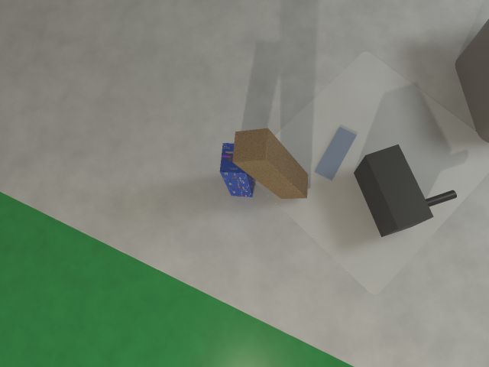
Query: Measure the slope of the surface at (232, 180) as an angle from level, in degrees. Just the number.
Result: 90
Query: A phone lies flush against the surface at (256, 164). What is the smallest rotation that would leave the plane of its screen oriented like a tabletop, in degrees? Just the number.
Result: 90
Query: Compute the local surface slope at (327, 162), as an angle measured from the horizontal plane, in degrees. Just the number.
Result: 0
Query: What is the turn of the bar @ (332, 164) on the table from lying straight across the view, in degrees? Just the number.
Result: 59
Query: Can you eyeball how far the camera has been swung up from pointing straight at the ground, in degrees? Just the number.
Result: 17
